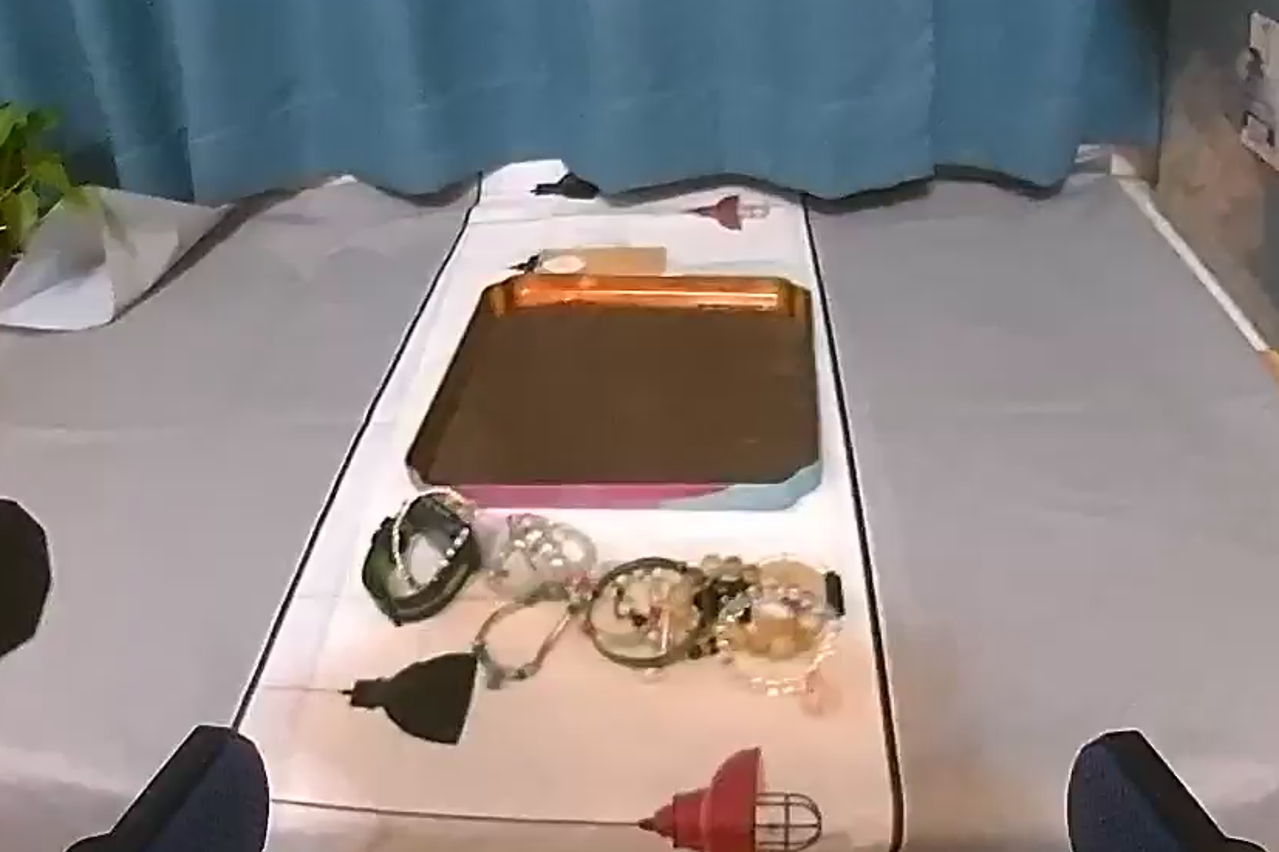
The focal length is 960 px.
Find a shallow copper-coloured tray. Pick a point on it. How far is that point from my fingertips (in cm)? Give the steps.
Where the fingertips would meet: at (671, 715), depth ≈ 12.9 cm
Shallow copper-coloured tray: at (586, 388), depth ≈ 65.2 cm
Forward = object depth - fingertip depth = 65.2 - 12.9 = 52.3 cm
Right of the fingertips ≈ -5.4 cm
Down from the fingertips ≈ -8.0 cm
Straight-line distance = √(forward² + right² + down²) = √(52.3² + (-5.4)² + (-8.0)²) = 53.2 cm
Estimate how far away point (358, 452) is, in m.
0.614
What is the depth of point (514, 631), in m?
0.484
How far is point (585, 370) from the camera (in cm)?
67.2
